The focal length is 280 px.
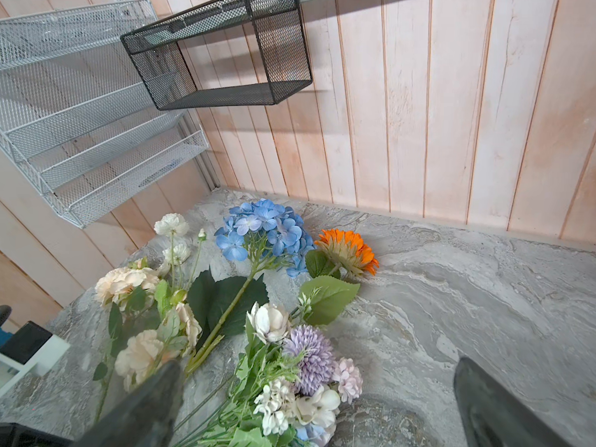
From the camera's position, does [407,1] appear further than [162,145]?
No

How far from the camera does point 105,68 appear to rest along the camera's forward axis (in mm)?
630

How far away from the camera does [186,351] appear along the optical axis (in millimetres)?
411

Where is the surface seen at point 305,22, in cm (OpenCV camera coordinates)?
(1.4, -32.8, 47.0)

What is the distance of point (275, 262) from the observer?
1.588 ft

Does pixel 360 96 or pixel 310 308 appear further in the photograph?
pixel 360 96

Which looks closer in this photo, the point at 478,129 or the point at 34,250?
the point at 478,129

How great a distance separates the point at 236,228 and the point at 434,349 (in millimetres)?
313

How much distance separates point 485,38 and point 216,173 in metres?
0.73

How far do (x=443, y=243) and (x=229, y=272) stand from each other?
1.294 feet

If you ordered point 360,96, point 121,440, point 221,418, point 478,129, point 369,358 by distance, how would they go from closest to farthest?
1. point 121,440
2. point 221,418
3. point 369,358
4. point 478,129
5. point 360,96

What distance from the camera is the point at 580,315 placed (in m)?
0.32

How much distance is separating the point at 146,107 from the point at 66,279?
40.5 cm

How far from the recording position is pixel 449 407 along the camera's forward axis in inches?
11.36

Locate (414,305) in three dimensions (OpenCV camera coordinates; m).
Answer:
(0.167, 0.110, 0.385)

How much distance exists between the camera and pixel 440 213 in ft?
1.71

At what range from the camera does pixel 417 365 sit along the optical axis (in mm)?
328

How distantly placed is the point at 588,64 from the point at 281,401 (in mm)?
496

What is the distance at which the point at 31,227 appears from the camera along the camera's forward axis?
59.5cm

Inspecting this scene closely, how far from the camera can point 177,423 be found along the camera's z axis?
361 millimetres

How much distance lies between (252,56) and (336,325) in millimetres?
512

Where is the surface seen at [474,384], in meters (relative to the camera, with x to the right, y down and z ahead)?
(0.053, 0.045, 0.080)

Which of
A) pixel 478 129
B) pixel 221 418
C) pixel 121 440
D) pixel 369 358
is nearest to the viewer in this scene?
pixel 121 440
